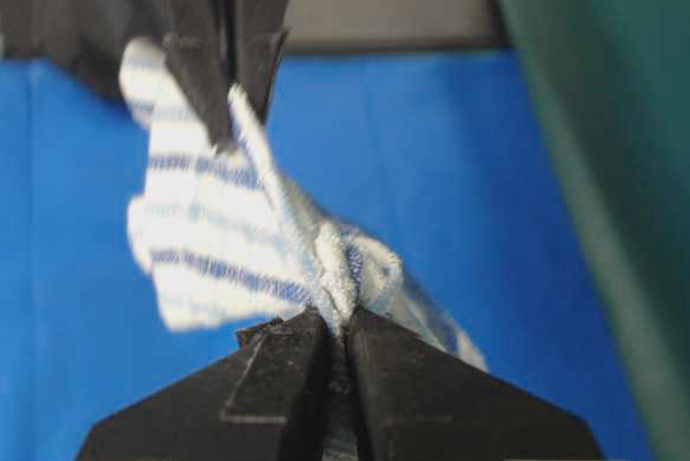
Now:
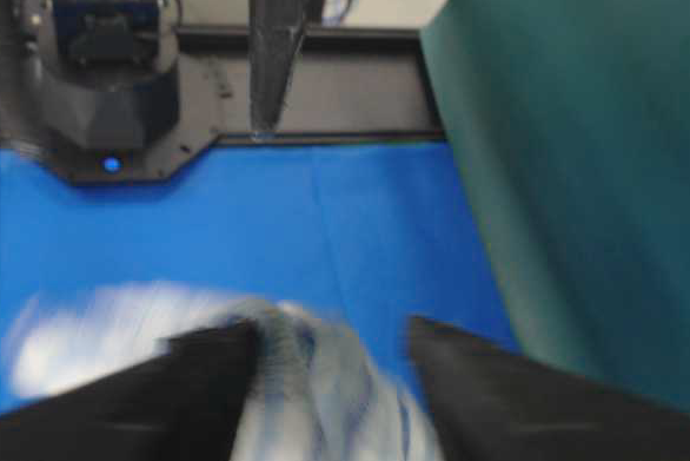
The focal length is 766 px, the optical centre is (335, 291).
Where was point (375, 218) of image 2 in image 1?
[436, 135]
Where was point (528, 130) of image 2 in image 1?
[613, 29]
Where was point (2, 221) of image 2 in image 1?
[34, 138]
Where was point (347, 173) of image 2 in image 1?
[405, 86]
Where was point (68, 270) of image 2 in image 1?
[105, 191]
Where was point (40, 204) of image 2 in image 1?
[74, 120]
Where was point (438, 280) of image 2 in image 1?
[507, 201]
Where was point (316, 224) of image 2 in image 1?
[371, 141]
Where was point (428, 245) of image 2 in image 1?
[495, 164]
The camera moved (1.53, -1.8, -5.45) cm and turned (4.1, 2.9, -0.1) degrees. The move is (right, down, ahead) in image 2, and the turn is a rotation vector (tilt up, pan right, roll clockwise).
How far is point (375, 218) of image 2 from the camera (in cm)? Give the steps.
Same point in image 1: (436, 135)
Lens distortion: small
Corrected for the turn = (436, 135) rotated by (-4.1, -2.9, 0.1) degrees = (396, 192)
Parallax in y = 192 - 218 = -26 px
Pixels from centre = 192 - 291 = -99 px
Depth = (focal length * move down - pixels from centre * move ahead) / parallax = (766 * (-1.8) - (-99) * (-5.45)) / (-26) = (-1378.8 - 539.55) / (-26) = -1918.35 / (-26) = 73.8 cm
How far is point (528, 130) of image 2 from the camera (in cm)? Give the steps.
Same point in image 1: (613, 29)
Lens distortion: small
Corrected for the turn = (613, 29) rotated by (-4.1, -2.9, 0.1) degrees = (565, 93)
Parallax in x = 565 - 528 = 37 px
Pixels from centre = 565 - 335 = 230 px
Depth = (focal length * move right - pixels from centre * move ahead) / parallax = (766 * 1.53 - 230 * (-5.45)) / 37 = (1171.98 - (-1253.5)) / 37 = 2425.48 / 37 = 65.6 cm
